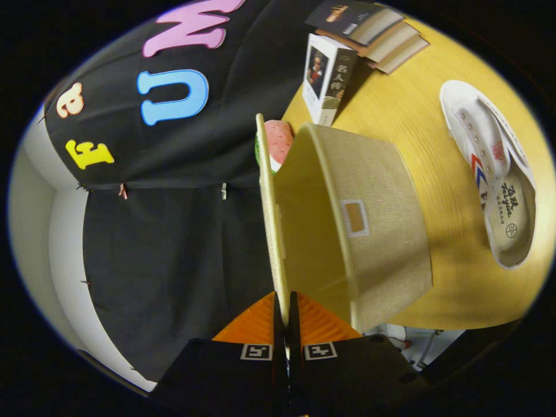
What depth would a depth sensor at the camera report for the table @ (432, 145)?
About 19.7 cm
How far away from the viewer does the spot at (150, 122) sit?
About 61.4 cm
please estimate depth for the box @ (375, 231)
About 17.0 cm
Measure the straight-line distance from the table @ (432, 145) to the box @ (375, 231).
About 19.3 cm
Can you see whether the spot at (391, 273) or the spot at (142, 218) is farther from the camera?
The spot at (142, 218)
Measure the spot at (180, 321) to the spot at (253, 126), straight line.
About 119.5 cm
